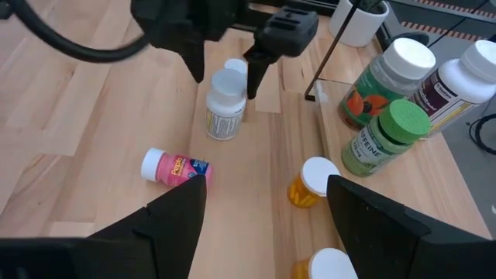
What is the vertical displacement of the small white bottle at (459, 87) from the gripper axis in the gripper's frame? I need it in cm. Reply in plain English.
Move 1.2 cm up.
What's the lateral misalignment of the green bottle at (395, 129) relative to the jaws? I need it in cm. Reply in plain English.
Best guess: 13.4 cm to the right.
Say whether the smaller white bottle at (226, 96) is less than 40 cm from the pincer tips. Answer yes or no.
Yes
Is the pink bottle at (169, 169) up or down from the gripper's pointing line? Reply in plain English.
It's down in the gripper's frame.
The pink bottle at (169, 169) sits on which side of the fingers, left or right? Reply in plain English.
Easy: left.
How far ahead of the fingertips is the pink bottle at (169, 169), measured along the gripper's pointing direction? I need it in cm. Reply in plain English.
15.7 cm ahead.
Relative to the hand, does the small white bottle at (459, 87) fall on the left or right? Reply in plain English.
My answer: right.
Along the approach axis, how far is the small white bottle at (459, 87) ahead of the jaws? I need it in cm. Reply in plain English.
Around 19.5 cm forward.
